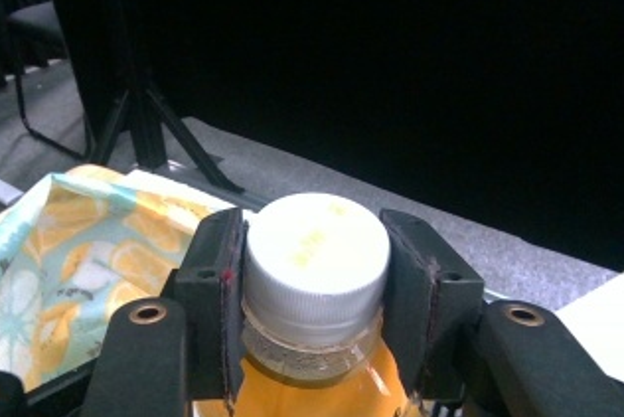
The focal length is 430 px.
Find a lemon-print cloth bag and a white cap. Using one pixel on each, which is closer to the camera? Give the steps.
Lemon-print cloth bag: pixel (38, 293), depth ≈ 16.3 cm
White cap: pixel (318, 242), depth ≈ 9.3 cm
Comparison: 9.3 < 16.3
Closer: white cap
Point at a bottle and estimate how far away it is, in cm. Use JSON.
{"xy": [320, 404], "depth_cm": 9.7}
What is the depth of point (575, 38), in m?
0.811
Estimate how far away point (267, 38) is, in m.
1.157
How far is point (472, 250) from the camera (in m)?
1.234
